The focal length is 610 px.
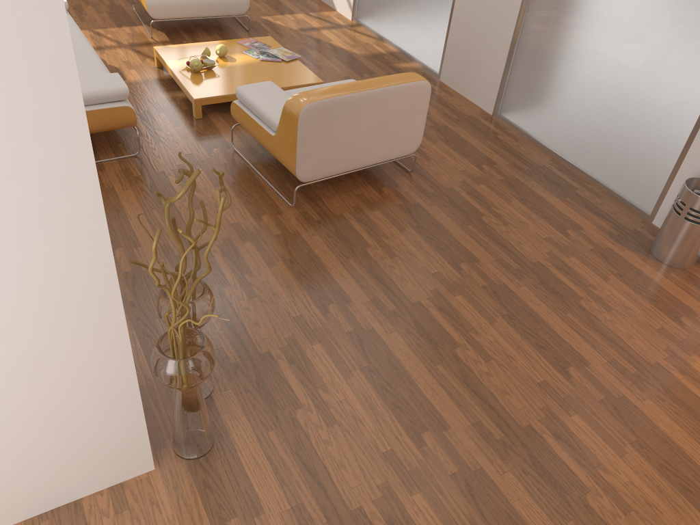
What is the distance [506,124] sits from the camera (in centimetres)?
465

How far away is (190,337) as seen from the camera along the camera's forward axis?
2.03 meters

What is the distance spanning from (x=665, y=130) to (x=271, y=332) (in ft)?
8.48

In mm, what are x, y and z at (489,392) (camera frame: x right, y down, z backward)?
(594, 554, -2578)

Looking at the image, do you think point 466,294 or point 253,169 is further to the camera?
point 253,169

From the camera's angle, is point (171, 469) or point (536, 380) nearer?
point (171, 469)

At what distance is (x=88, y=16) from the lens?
5.58m

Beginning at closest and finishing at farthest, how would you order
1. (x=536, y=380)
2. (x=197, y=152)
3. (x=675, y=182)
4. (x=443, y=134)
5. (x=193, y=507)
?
(x=193, y=507), (x=536, y=380), (x=675, y=182), (x=197, y=152), (x=443, y=134)

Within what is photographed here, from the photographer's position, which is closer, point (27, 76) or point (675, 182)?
point (27, 76)

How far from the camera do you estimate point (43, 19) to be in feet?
3.79

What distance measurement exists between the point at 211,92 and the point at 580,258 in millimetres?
2673

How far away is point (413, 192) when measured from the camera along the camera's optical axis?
3761 millimetres

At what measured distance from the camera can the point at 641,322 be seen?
3021 millimetres

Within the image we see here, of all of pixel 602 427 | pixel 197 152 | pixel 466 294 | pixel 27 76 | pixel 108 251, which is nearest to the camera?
pixel 27 76

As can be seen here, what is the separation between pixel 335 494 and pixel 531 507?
0.71 meters

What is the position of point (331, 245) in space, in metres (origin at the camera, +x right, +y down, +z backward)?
(-0.10, -0.09, -3.27)

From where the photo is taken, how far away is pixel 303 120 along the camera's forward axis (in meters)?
3.14

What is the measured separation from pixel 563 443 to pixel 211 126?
3022mm

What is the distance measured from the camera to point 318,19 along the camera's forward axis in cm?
613

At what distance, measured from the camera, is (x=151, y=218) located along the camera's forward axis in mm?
3299

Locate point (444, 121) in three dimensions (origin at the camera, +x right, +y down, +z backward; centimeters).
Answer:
(72, -107, -459)

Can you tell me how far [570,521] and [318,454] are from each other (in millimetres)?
933

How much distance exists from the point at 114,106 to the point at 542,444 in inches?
115
